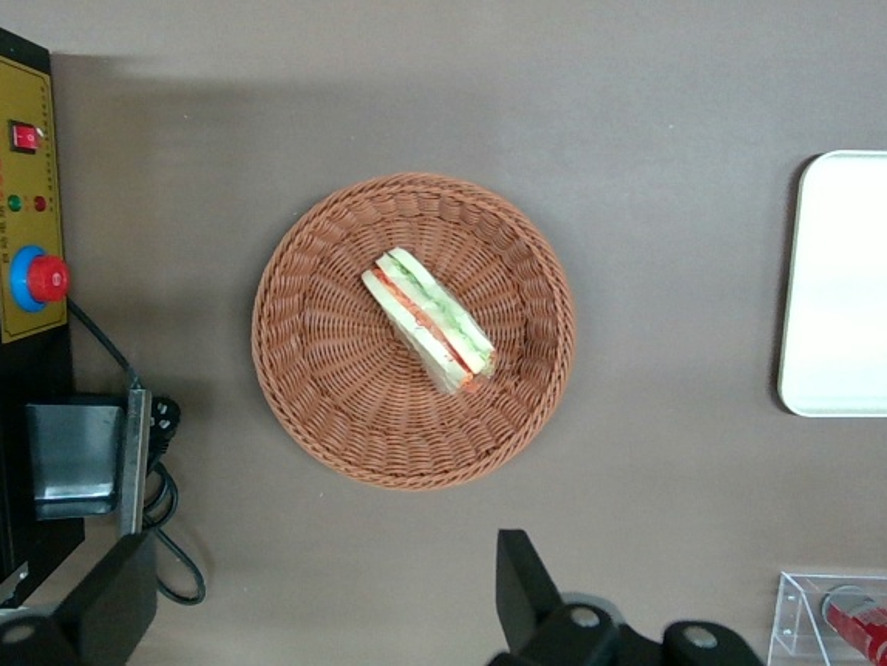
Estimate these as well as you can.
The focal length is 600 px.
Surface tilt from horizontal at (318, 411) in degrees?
Approximately 50°.
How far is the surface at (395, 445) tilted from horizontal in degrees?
Approximately 45°.
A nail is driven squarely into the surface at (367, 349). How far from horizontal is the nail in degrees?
Approximately 88°.
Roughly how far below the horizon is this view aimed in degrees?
Approximately 78°.
